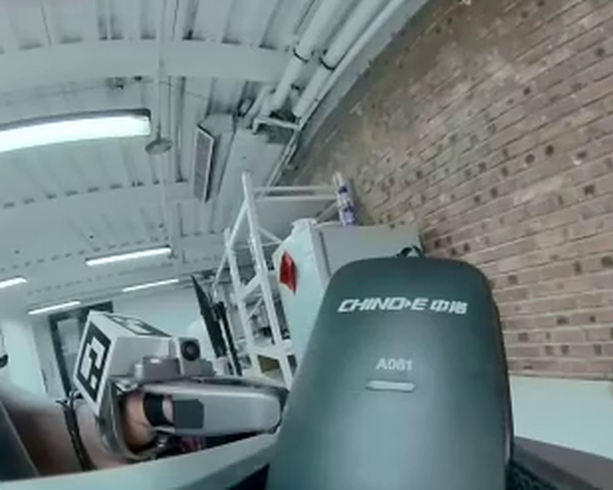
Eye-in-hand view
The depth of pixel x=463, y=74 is 110 cm.
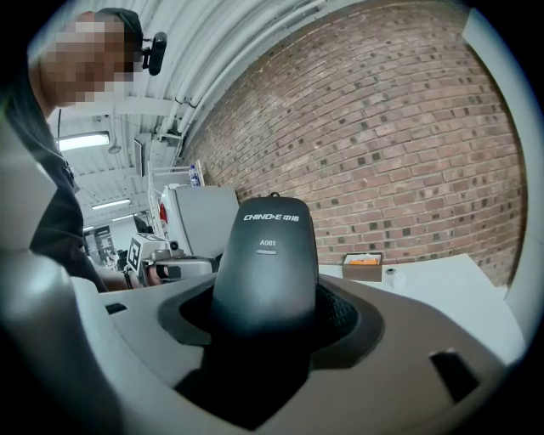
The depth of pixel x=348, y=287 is 7 cm.
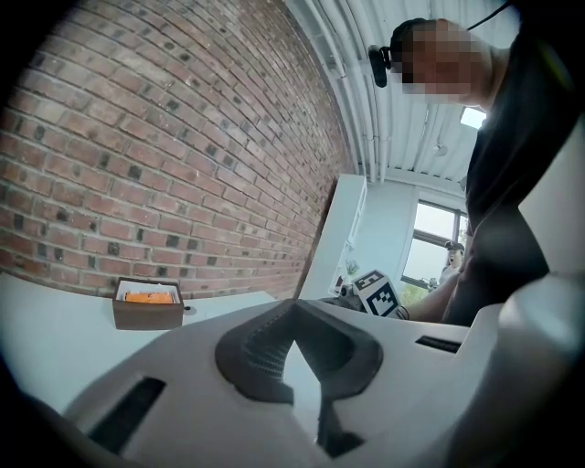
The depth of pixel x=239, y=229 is 63 cm.
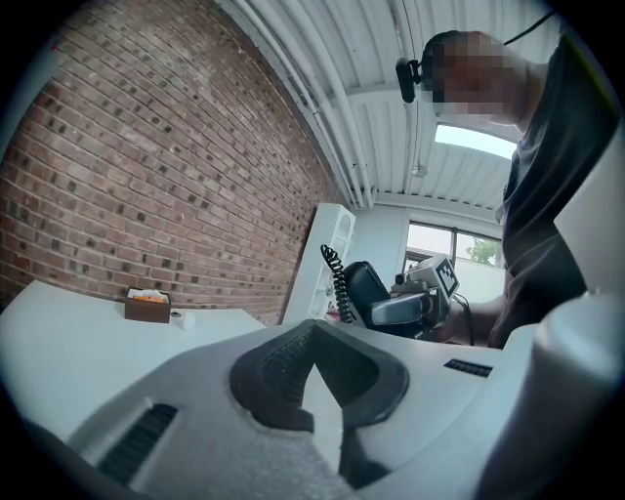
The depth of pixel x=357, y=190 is 212 cm.
